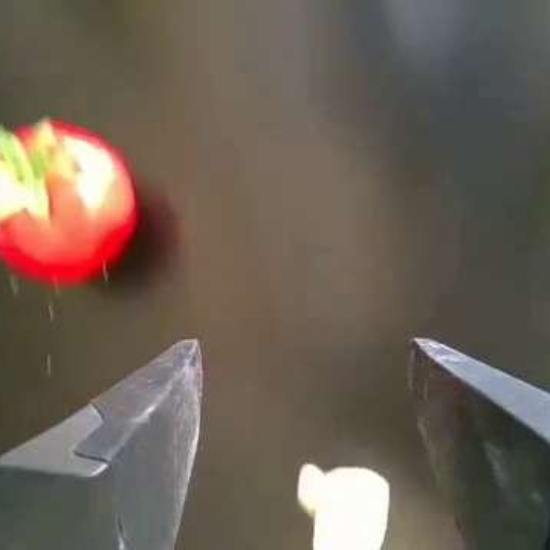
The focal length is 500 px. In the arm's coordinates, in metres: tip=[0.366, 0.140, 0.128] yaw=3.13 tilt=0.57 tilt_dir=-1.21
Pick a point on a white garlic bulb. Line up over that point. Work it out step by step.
White garlic bulb: at (342, 504)
Spot straight below the gripper: (353, 360)
Gap right in the picture ≈ -0.005 m
Gap up in the picture ≈ -0.060 m
Picture right, in the arm's axes = (cos(yaw), sin(yaw)) = (cos(3.13), sin(3.13)) = (-1.000, 0.012)
Picture up, in the arm's axes = (-sin(yaw), cos(yaw)) = (-0.012, -1.000)
Move = gap right * picture right + gap up * picture up = -0.005 * (-1.000, 0.012) + (-0.060) * (-0.012, -1.000) = (0.006, 0.060) m
Target = tip + move = (0.366, 0.140) + (0.006, 0.060) = (0.372, 0.200) m
Distance to move = sqrt(0.006^2 + 0.060^2) = 0.060 m
Lined up before moving (within 0.02 m)? 0.060 >= 0.02, so no
